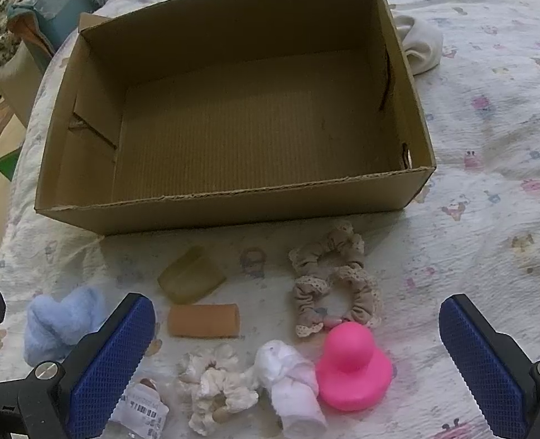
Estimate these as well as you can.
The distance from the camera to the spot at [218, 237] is 277 mm.
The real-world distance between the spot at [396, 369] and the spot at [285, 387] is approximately 68 mm.
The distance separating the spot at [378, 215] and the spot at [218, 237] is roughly 127 mm.
